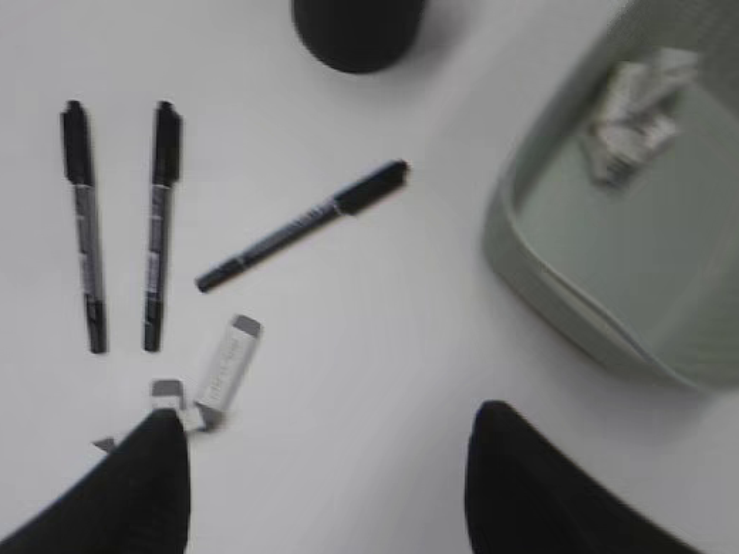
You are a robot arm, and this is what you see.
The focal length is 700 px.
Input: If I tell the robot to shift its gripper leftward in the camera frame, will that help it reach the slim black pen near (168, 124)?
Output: Yes
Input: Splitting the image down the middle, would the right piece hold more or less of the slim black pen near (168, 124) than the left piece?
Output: Less
